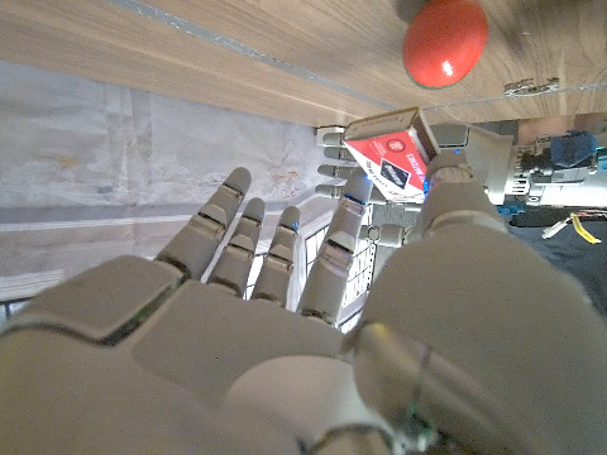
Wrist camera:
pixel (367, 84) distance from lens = 0.427 metres.
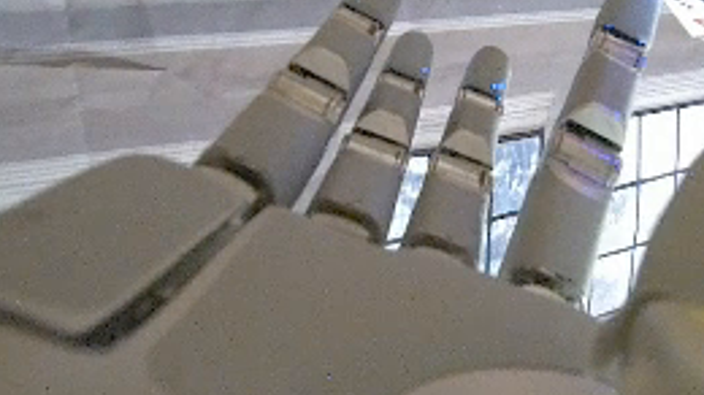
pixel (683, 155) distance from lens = 0.586 metres.
